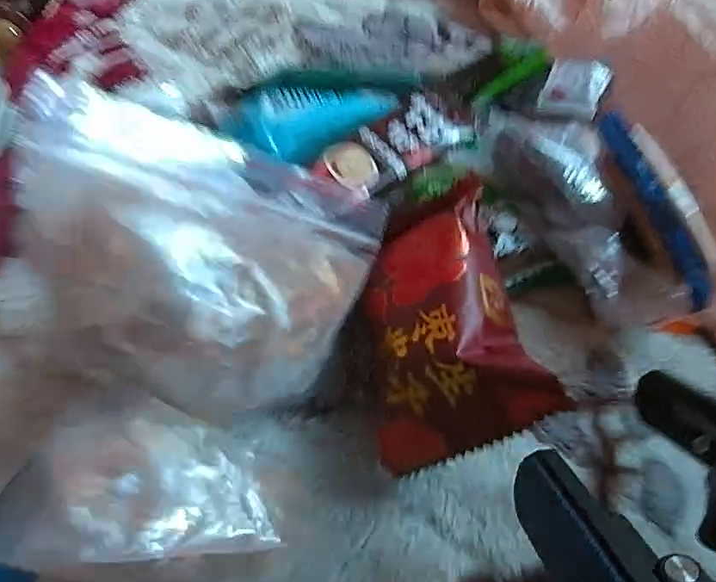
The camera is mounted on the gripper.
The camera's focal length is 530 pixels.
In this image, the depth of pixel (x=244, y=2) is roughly 28.6 centimetres.
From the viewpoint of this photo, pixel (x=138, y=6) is 27.5 centimetres away.
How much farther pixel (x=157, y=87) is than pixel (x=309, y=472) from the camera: 8.5 centimetres.
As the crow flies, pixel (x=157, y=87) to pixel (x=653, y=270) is 21.8 centimetres.
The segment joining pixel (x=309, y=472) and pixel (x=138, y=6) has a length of 29.4 centimetres.
